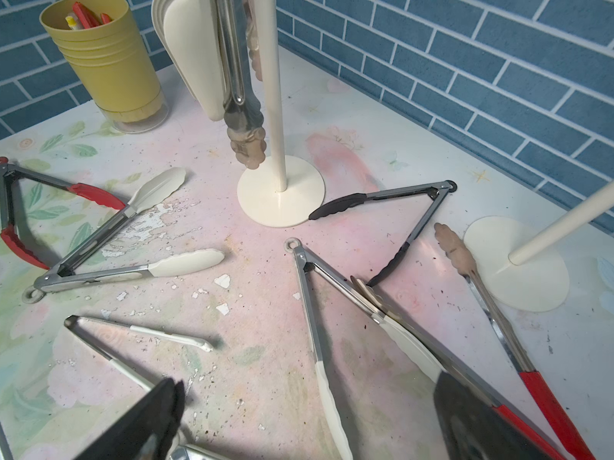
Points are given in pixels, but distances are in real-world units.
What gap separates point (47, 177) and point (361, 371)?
537 mm

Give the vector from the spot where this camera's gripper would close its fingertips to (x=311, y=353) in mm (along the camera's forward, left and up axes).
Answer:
(210, -7, -83)

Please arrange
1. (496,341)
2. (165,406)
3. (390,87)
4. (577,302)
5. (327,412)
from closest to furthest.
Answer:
(165,406) → (327,412) → (496,341) → (577,302) → (390,87)

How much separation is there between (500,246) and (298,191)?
1.031ft

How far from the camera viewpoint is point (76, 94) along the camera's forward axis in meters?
0.545

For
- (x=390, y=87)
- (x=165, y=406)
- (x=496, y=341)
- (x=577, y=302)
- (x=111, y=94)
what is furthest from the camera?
(x=390, y=87)

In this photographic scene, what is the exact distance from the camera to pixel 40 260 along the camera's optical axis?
1.123ft

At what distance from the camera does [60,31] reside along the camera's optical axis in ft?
1.123

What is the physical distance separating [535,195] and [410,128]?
237 mm

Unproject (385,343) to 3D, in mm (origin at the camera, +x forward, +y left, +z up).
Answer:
(315, -95, -129)

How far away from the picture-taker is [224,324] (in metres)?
0.313

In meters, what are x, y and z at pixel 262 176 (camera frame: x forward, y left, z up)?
(0.433, 0.075, 0.082)

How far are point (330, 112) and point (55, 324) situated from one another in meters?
0.542

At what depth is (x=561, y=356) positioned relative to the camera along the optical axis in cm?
31.9

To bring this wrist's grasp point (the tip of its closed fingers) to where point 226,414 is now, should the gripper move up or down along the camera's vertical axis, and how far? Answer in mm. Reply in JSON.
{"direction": "down", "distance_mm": 129}

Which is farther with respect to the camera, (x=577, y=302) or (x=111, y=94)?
(x=111, y=94)

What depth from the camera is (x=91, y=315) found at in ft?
1.015

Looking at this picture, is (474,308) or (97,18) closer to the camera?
(474,308)

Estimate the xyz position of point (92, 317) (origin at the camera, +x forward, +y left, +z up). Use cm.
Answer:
(30.5, 26.3, -10.1)

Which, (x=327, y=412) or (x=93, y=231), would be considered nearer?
(x=327, y=412)

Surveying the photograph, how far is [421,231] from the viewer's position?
401 mm

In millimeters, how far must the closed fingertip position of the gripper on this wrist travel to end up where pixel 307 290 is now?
228

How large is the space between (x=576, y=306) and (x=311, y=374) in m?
0.365

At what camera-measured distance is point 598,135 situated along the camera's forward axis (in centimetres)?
38.6

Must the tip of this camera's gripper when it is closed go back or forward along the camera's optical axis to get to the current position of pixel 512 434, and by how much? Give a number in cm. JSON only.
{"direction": "back", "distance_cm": 2.9}

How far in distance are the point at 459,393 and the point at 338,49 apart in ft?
2.226

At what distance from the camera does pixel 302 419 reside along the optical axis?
0.881 feet
